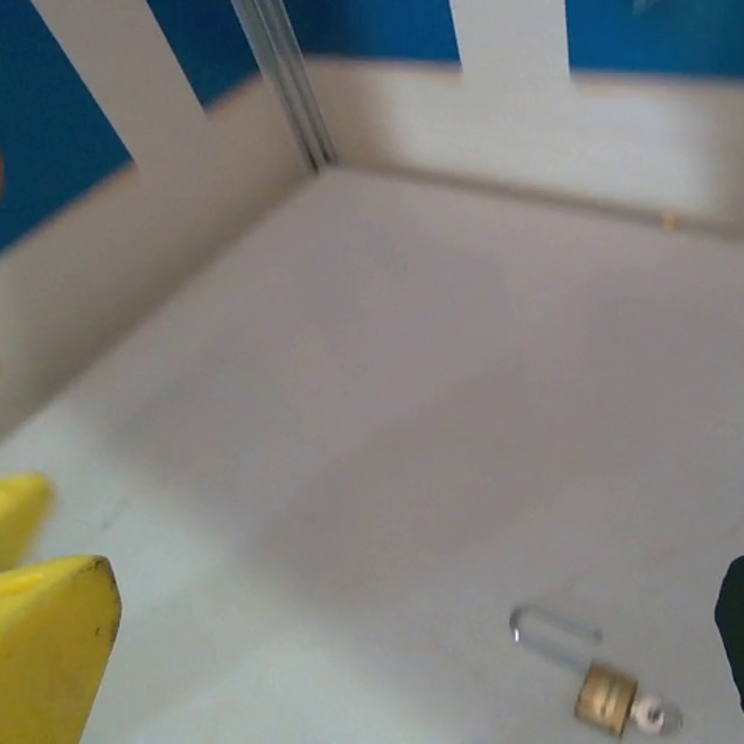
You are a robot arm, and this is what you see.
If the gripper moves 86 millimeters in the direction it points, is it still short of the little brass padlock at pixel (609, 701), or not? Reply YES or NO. YES
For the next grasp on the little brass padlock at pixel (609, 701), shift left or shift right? right
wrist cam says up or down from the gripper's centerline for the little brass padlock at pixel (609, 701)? down
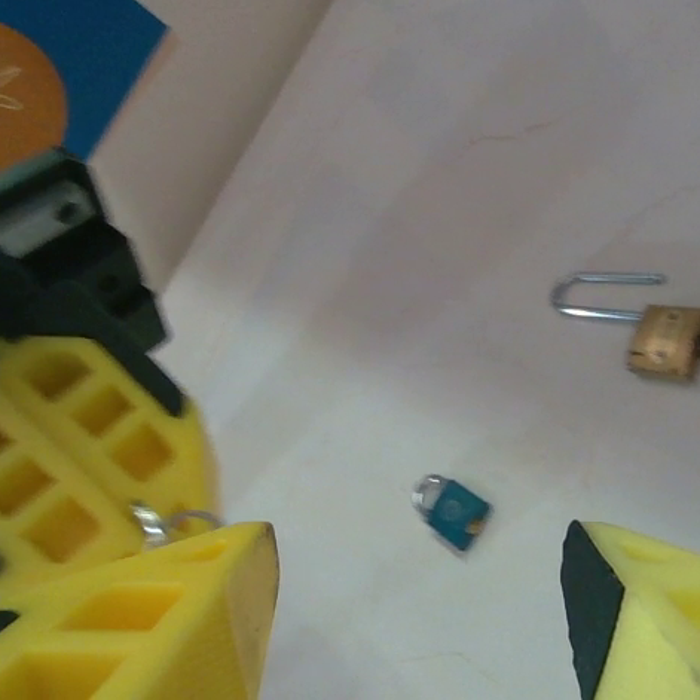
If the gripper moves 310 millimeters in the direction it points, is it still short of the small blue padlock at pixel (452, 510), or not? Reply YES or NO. NO
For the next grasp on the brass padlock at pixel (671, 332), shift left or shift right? right
